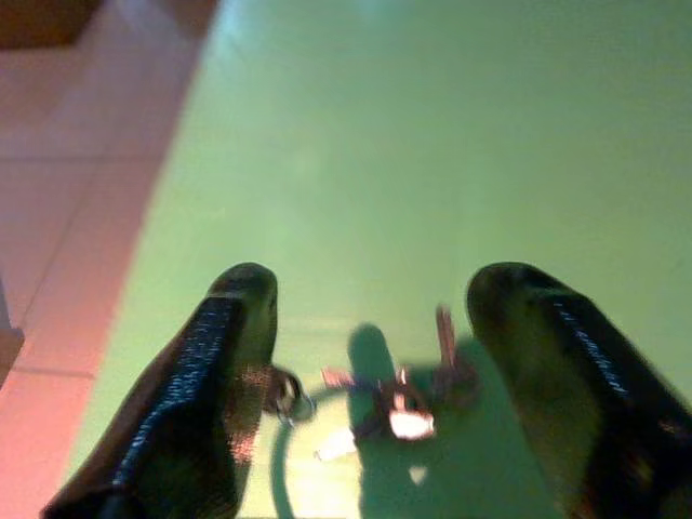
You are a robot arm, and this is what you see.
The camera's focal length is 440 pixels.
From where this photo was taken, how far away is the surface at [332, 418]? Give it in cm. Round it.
around 17 centimeters
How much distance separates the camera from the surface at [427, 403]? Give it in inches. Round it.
around 7 inches
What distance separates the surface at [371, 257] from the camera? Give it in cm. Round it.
around 21 centimeters
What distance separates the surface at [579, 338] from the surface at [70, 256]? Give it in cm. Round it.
around 107 centimeters
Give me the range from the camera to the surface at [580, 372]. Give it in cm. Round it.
around 7 centimeters
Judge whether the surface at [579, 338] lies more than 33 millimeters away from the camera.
yes
